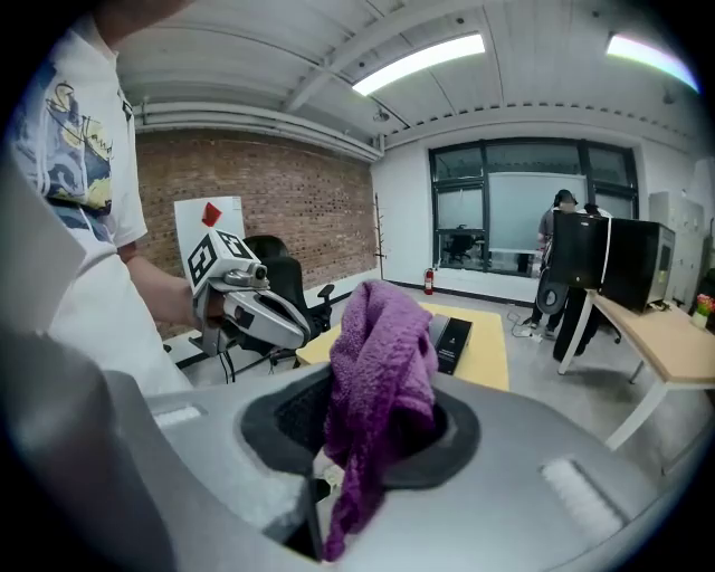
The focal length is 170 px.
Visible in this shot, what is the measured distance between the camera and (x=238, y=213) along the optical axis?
104.4cm

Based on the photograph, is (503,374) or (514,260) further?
(514,260)

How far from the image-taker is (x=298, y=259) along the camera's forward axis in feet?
6.757

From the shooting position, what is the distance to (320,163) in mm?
2043

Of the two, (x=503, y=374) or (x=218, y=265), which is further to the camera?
(x=503, y=374)

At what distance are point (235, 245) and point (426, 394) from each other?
264 millimetres

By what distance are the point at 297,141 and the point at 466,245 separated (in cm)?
286.5

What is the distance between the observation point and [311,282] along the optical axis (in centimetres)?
223.8

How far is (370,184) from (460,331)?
3.134 m

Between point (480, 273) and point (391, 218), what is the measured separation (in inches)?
67.80

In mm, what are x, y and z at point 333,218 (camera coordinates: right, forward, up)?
(-439, 2373, 955)

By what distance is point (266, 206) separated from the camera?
164.9 cm

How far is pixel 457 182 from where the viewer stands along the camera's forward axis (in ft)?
7.334

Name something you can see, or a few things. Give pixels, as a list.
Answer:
- purple cloth (385, 359)

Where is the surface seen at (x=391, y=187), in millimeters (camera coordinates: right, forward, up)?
(483, 2689, 1670)

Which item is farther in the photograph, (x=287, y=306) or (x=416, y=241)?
(x=416, y=241)

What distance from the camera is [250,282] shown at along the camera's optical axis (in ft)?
0.622

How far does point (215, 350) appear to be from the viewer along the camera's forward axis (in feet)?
0.554
